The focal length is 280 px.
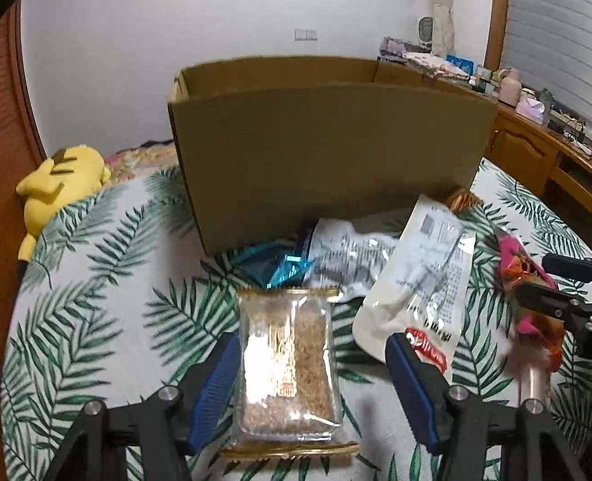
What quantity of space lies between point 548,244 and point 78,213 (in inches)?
22.75

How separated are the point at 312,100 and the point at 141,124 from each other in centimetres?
191.8

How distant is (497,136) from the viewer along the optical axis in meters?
1.100

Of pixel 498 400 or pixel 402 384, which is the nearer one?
pixel 402 384

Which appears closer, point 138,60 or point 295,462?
point 295,462

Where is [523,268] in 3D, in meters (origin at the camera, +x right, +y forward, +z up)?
(0.185, 0.170, -0.018)

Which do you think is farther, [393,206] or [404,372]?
[393,206]

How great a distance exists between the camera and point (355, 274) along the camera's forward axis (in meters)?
0.182

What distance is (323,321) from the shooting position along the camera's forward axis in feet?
0.490

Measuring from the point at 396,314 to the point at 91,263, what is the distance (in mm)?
259

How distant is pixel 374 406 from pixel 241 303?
97mm

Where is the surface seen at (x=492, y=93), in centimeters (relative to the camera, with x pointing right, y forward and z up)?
(119.4, 123.4, 96.2)

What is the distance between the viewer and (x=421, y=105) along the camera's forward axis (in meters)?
0.183

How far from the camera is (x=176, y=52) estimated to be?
1353 mm

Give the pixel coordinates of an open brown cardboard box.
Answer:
[325, 155]

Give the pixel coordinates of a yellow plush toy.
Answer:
(59, 176)

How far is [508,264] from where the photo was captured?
177 mm

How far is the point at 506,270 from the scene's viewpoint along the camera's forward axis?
0.576ft

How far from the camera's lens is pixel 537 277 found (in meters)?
0.159
